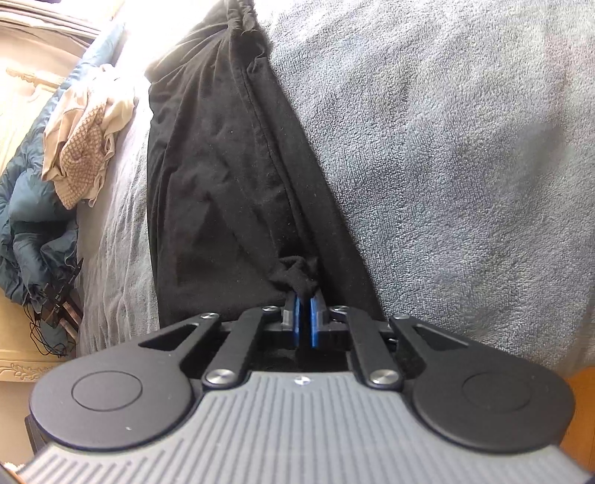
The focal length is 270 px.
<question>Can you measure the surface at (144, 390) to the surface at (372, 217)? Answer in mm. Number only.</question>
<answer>146</answer>
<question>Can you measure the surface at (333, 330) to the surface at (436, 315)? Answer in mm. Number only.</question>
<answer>78</answer>
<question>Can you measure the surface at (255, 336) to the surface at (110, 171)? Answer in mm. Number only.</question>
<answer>675</answer>
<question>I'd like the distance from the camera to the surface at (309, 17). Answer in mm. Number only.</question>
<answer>224</answer>
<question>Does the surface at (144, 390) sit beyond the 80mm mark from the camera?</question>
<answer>no</answer>
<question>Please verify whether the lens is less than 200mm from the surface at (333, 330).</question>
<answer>yes</answer>
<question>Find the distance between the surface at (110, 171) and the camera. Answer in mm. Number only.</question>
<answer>549</answer>
